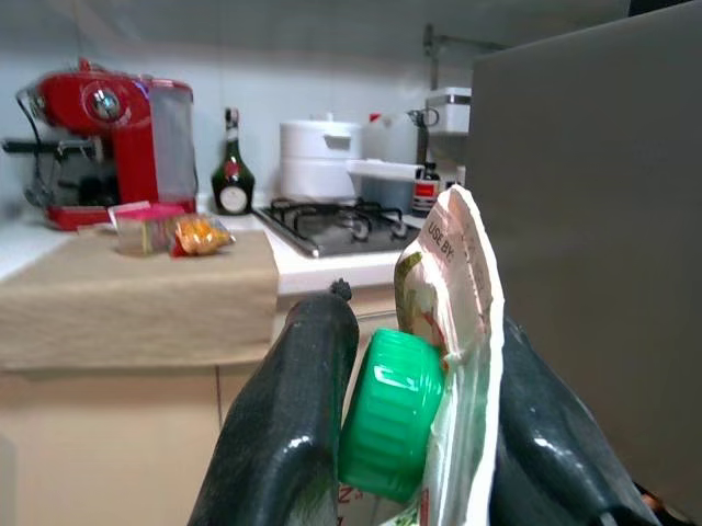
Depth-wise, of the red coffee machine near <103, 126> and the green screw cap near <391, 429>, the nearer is the green screw cap.
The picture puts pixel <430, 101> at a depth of 124 cm.
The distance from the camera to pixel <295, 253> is 72 cm.
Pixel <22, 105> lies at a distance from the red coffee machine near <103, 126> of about 16 cm.
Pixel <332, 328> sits 8 cm from the camera.
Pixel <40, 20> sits 86 cm from the camera.
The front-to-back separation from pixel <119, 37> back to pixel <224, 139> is 15 cm.
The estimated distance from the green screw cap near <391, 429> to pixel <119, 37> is 110 cm.
